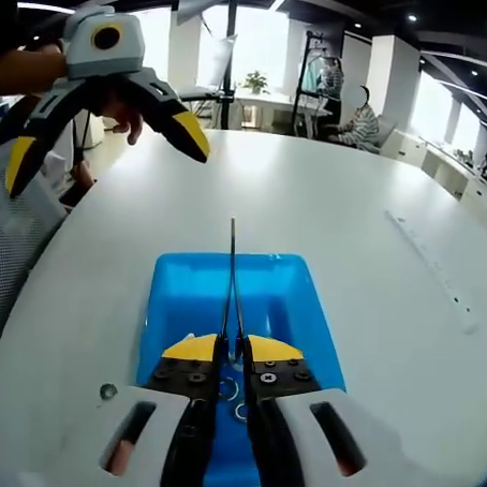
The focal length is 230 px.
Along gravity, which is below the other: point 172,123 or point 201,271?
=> point 201,271
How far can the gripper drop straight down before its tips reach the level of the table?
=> 5.5 cm
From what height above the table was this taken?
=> 18.1 cm
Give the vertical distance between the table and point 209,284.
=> 2.2 cm
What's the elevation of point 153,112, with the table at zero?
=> 15.1 cm
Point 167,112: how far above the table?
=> 15.1 cm
